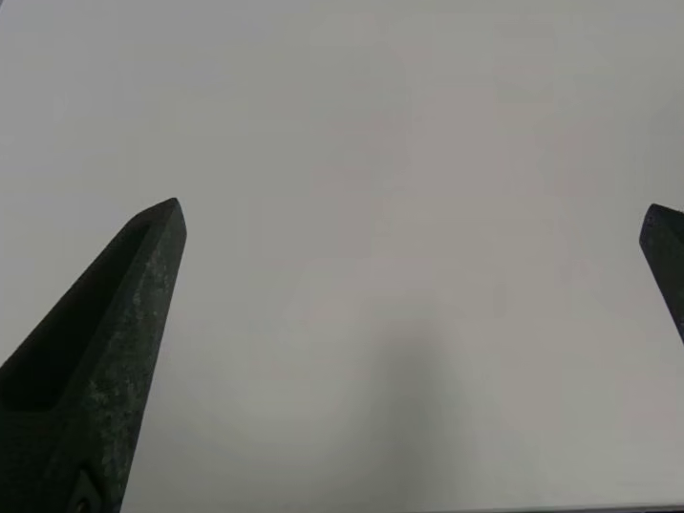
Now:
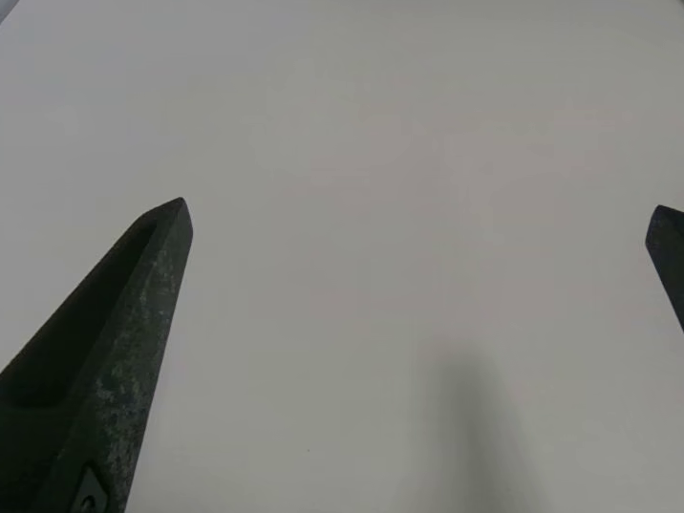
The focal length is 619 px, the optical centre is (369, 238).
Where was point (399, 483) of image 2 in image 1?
[419, 347]
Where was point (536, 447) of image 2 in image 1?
[521, 322]
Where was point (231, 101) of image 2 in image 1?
[269, 20]
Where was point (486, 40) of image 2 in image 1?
out of view
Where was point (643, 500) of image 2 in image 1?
[595, 359]
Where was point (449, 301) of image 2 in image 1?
[460, 208]
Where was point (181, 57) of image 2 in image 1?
out of view
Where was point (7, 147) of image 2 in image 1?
[74, 64]
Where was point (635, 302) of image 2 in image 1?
[609, 211]
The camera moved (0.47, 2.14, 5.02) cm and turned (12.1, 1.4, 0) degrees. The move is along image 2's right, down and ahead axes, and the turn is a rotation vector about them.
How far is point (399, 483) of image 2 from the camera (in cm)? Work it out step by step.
In image 1: (419, 347)
Lens distortion: small
With the camera's turn undone = (419, 347) rotated by (-12.1, -1.4, 0) degrees = (406, 489)
Shift in x = 406 - 399 = 7 px, too small to triangulate
Depth ~ 16.9 cm
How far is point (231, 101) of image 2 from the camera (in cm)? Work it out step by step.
In image 1: (269, 20)
Lens distortion: small
With the camera's turn undone = (269, 20) rotated by (-12.1, -1.4, 0) degrees = (259, 158)
Shift in y = 158 - 101 = 57 px
Pixels from centre = 158 - 238 = -80 px
Depth = (focal length * move down - pixels from centre * move ahead) / shift = (619 * 2.14 - (-80) * 5.02) / 57 = (1324.66 - (-401.6)) / 57 = 1726.26 / 57 = 30.3 cm
